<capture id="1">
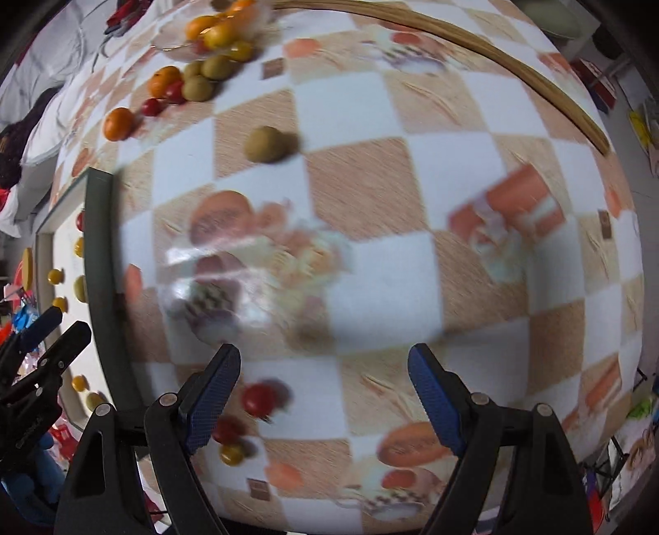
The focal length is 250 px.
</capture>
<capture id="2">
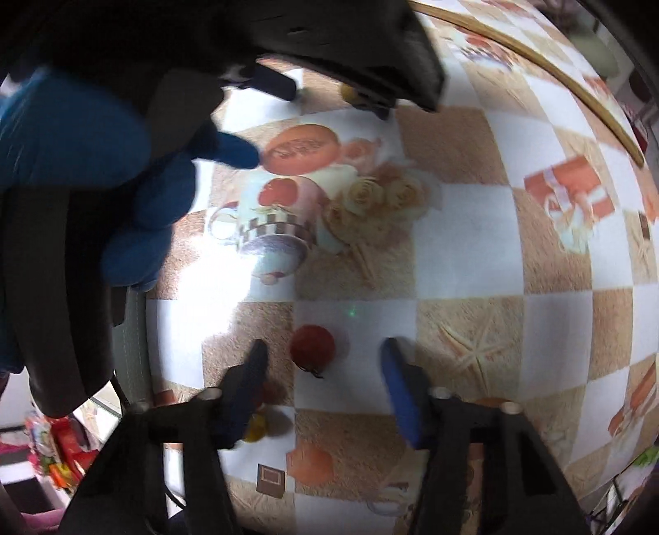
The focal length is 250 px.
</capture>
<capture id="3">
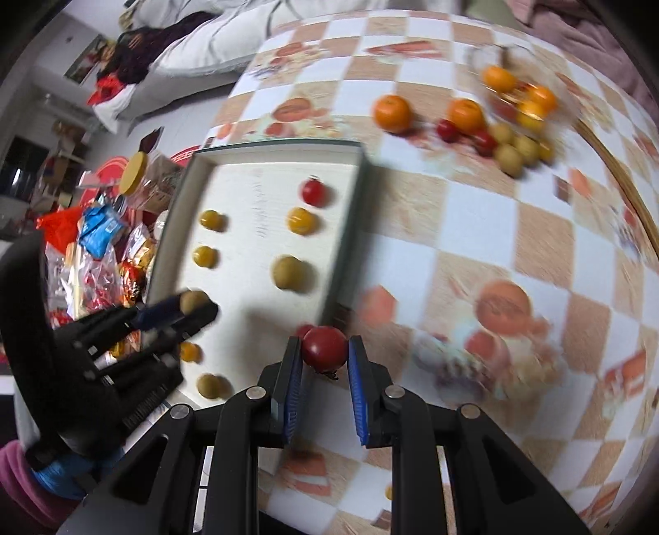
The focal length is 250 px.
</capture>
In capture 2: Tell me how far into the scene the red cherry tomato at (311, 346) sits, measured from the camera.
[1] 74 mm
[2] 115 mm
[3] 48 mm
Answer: 2
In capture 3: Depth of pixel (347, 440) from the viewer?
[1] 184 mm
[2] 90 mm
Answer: 1
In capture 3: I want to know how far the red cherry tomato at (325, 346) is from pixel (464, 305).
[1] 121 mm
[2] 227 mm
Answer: 1
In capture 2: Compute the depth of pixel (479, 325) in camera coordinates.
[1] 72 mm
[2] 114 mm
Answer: 2
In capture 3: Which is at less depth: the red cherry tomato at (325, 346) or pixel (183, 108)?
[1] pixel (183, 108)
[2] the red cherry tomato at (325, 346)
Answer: 2
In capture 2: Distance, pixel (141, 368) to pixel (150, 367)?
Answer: 10 mm
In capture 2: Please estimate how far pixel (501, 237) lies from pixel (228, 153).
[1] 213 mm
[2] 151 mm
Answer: 2
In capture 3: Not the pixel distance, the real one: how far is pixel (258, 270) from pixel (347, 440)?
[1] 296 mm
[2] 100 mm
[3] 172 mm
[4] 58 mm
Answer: 3
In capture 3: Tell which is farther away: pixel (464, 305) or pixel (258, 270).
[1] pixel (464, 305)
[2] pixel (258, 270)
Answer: 2
